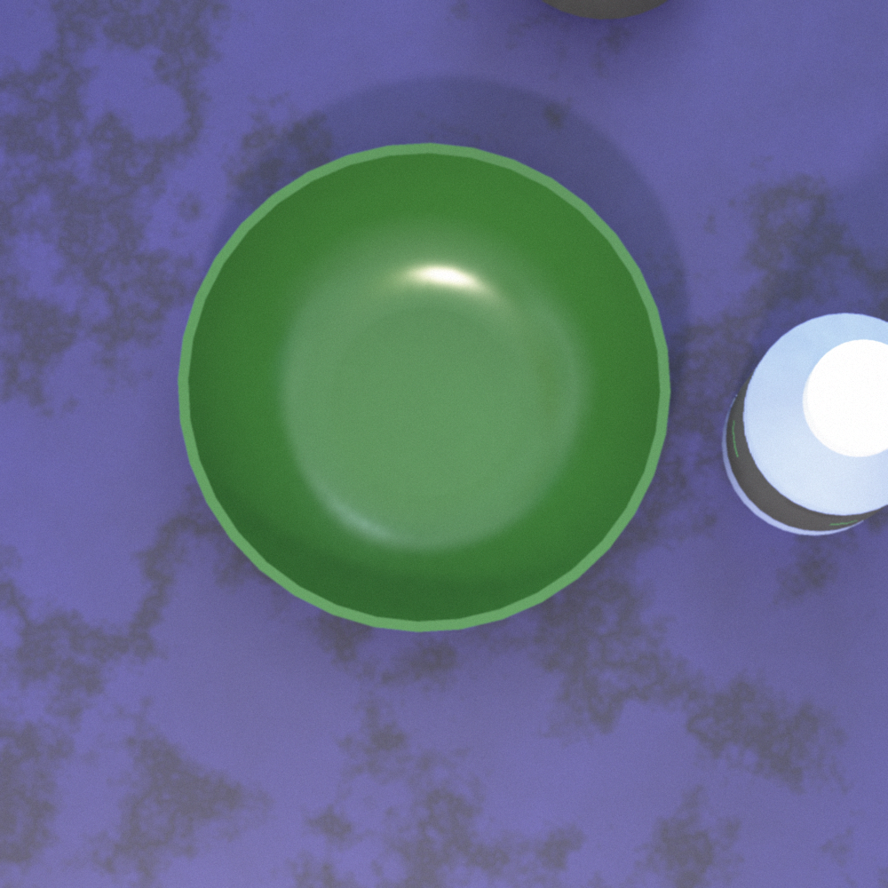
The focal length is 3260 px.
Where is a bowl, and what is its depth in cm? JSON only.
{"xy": [424, 387], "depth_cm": 99.2}
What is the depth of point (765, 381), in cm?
90.5
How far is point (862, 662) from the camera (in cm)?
98.7
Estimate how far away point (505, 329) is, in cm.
99.4
